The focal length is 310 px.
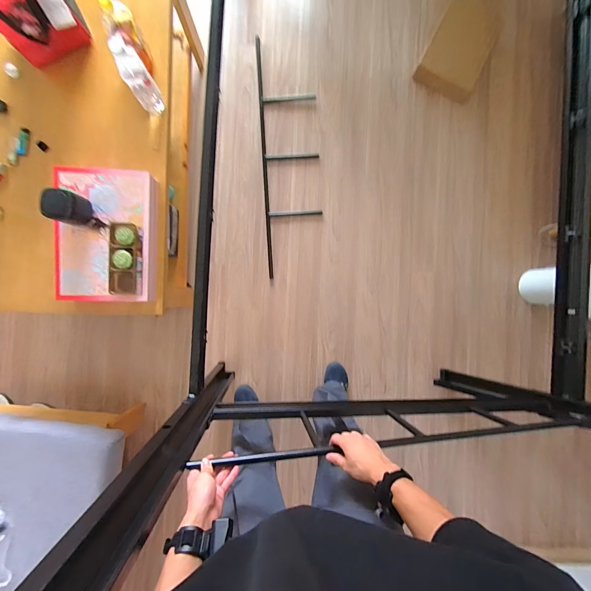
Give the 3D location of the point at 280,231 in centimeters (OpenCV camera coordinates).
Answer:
(-6.9, -29.7, 142.2)

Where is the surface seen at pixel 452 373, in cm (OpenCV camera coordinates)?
(68.9, 34.3, 135.5)

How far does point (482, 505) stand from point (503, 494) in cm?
10.5

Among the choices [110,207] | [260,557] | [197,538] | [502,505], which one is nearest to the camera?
[260,557]

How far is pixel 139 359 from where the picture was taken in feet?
4.677

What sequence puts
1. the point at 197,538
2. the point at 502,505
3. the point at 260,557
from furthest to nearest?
the point at 502,505, the point at 197,538, the point at 260,557

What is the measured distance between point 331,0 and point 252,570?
2047 millimetres

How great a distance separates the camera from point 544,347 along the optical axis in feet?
4.648

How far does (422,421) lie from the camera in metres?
1.442

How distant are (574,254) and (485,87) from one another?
952 mm

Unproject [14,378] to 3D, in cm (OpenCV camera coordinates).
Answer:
(-132.5, 39.3, 145.7)

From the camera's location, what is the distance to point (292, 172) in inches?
56.55

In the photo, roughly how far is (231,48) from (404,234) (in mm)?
1178

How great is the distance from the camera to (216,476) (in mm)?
651

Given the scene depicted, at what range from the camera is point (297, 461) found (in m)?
1.422

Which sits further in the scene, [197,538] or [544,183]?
[544,183]

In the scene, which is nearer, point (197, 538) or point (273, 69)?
point (197, 538)

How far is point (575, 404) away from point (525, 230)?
89.8 centimetres

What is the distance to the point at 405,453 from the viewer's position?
1390 millimetres

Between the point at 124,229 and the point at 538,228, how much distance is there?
5.773 ft

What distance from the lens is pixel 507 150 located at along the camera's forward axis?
1.499m

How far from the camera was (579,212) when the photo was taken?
3.389 ft
